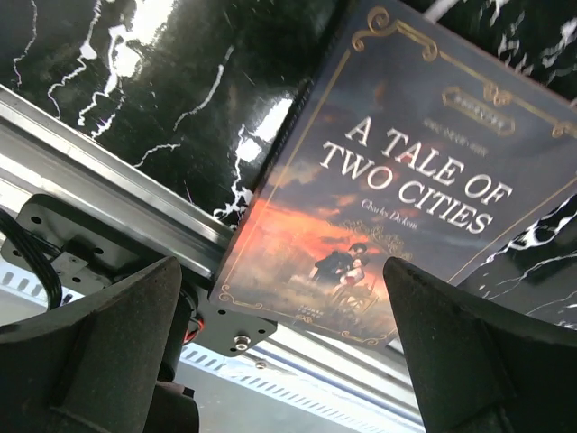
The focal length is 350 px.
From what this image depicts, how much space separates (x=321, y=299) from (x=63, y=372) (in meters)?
0.19

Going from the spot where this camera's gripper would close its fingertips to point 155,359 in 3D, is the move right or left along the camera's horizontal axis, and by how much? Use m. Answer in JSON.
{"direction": "left", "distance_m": 0.044}

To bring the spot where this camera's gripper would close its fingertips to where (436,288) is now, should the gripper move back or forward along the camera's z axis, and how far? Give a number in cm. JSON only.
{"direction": "back", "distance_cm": 4.3}

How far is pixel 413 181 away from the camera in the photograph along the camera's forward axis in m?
0.18

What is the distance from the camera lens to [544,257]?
251 mm

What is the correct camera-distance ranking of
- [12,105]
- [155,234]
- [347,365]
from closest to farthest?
[12,105]
[155,234]
[347,365]

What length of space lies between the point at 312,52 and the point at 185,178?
101 millimetres

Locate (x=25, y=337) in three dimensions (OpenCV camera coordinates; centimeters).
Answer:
(-5.0, 2.2, 6.5)

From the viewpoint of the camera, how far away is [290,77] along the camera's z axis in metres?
0.17

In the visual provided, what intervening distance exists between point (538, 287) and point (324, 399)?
24.5 cm

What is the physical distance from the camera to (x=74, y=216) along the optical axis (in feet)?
0.73

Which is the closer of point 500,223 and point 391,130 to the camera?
point 391,130

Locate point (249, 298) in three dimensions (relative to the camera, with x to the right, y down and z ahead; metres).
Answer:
(-0.029, 0.055, 0.248)

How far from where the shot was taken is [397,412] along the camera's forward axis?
0.41 m

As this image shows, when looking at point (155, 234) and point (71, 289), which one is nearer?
point (155, 234)

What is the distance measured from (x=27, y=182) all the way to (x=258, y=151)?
0.14 meters

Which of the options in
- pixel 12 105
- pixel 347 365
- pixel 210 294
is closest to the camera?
pixel 12 105

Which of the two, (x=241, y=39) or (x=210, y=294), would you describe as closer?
(x=241, y=39)

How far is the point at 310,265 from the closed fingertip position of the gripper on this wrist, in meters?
0.08

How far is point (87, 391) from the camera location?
0.08 metres

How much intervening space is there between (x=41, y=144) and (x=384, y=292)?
22.8 cm

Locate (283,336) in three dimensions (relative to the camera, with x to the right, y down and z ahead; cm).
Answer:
(-0.6, 10.5, 31.5)

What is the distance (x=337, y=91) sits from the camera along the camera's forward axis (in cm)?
15.6

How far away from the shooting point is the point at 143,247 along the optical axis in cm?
24.2

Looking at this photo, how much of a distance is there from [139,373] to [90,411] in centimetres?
2.6

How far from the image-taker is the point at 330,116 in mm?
163

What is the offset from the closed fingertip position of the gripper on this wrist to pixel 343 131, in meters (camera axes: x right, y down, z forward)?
(0.027, -0.061, 0.018)
